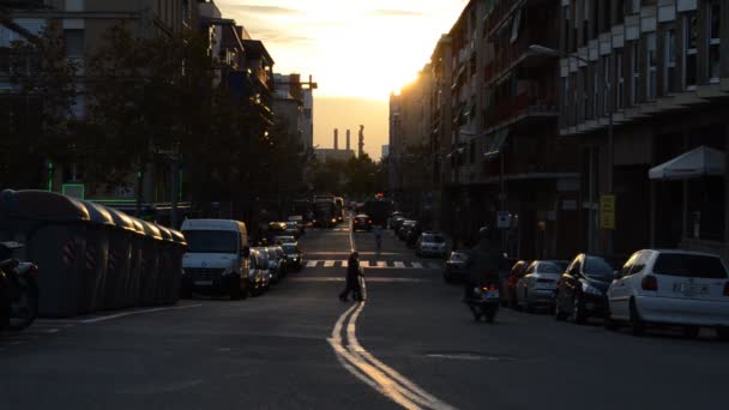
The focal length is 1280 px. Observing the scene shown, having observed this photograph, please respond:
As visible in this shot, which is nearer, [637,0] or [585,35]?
[637,0]

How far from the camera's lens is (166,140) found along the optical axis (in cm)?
4947

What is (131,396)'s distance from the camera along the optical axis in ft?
33.9

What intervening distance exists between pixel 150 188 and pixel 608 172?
29.8 metres

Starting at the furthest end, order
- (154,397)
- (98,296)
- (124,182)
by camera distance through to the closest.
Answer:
(124,182), (98,296), (154,397)

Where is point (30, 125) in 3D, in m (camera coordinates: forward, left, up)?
(43.75, 11.40, 2.72)

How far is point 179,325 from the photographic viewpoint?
1986 cm

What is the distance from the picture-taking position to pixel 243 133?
73.4 m

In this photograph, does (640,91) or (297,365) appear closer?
(297,365)

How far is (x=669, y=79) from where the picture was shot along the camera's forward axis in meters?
37.4

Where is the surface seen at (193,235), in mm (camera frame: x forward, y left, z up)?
(38719, 5162, -924)

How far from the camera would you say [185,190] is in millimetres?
79188

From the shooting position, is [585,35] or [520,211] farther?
[520,211]

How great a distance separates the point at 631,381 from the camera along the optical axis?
12648 millimetres

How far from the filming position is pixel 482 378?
1230 cm

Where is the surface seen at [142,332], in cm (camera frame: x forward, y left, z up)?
(1764, 306, -176)

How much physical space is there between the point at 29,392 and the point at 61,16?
55.3 metres

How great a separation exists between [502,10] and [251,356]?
2461 inches

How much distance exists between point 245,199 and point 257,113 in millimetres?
13103

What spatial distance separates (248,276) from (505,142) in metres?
31.2

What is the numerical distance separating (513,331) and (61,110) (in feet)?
93.8

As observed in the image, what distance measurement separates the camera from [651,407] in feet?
34.7

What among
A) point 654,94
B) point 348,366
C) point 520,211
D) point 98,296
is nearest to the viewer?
point 348,366
